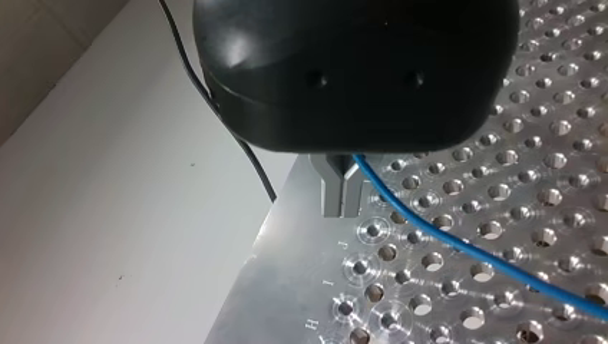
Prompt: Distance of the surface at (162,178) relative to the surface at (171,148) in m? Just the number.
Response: 0.13

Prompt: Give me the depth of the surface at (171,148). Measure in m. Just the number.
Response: 1.50

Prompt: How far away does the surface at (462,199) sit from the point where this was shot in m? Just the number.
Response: 0.20

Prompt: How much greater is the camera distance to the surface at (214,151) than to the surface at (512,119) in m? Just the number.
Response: 1.19

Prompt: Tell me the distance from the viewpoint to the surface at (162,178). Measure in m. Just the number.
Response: 1.42

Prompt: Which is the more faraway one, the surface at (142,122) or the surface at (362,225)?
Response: surface at (142,122)

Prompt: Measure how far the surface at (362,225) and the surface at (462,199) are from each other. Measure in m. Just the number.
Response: 0.05

